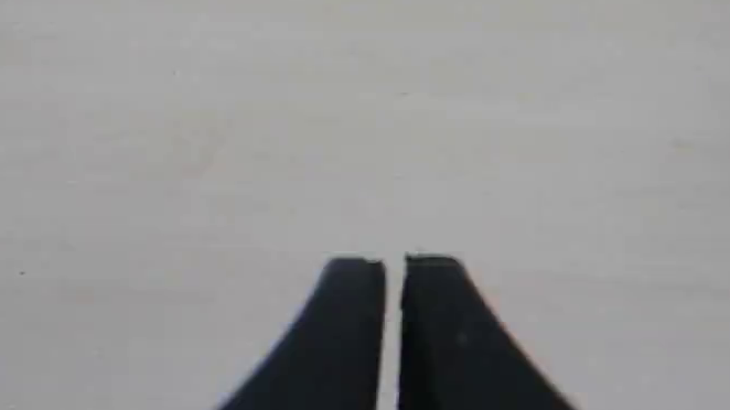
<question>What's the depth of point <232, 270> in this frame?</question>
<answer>360 millimetres</answer>
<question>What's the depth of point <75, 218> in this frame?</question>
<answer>369 millimetres</answer>
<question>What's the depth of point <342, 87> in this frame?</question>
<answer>461 millimetres</answer>
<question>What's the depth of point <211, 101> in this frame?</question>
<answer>438 millimetres</answer>
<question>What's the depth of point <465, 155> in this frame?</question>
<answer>431 millimetres</answer>
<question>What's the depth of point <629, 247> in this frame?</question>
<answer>399 millimetres</answer>
